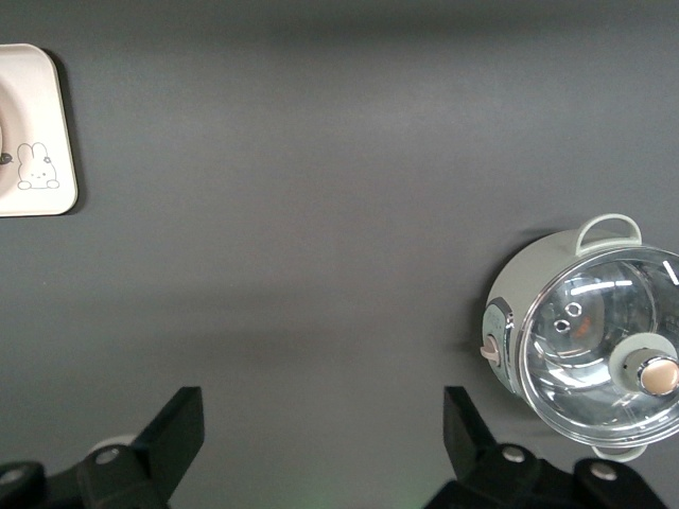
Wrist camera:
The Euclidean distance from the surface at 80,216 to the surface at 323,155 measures 353 mm.
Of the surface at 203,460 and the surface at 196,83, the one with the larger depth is the surface at 203,460.
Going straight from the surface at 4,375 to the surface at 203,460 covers 330 mm.
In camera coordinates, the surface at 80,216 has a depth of 573 mm.
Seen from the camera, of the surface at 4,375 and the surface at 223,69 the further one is the surface at 4,375.
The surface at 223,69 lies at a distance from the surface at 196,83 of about 40 mm.
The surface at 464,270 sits 572 mm from the camera.
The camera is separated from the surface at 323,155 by 546 mm.
